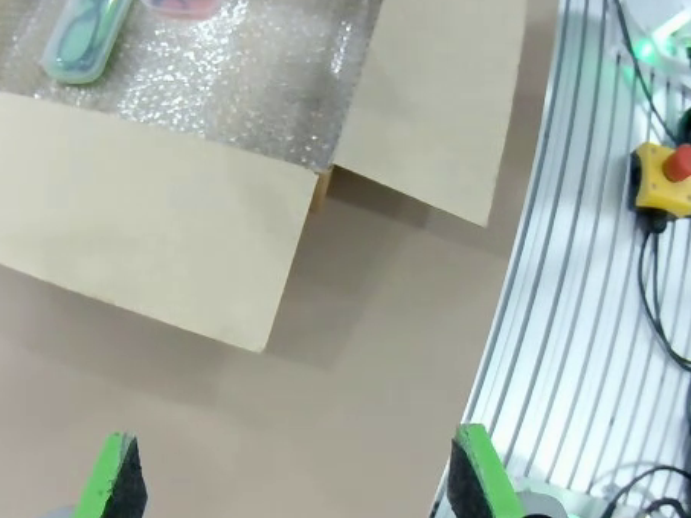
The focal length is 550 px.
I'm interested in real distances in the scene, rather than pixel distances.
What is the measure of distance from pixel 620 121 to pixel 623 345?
303 millimetres

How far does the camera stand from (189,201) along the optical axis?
1.189ft

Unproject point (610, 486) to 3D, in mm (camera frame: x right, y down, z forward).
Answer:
(332, 271, 585)

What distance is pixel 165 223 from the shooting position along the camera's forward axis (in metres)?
0.363

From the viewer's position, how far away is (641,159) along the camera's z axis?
0.632 metres

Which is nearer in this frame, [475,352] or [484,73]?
[484,73]

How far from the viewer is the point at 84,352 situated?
16.61 inches

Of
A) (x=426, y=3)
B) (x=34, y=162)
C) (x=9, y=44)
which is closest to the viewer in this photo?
(x=34, y=162)

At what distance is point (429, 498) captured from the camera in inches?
16.84

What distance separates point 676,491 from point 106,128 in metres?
0.756

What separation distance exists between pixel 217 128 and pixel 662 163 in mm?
535

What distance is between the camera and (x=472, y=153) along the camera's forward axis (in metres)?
0.394

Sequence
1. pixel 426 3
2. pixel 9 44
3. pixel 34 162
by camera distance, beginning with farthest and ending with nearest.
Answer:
pixel 9 44 > pixel 426 3 > pixel 34 162

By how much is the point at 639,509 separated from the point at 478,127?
0.525 metres

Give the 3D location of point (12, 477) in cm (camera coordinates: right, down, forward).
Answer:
(-28.7, 19.0, 39.4)

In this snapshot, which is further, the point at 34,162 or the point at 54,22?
the point at 54,22

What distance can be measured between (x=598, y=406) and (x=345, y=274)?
379 mm

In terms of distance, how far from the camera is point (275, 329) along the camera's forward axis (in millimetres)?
442

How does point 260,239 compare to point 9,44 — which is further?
point 9,44

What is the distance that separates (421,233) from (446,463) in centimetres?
19.5

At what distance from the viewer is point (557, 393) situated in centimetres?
60.4

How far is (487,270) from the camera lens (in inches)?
18.45

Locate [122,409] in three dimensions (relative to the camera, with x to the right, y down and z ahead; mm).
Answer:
(-182, 123, 417)
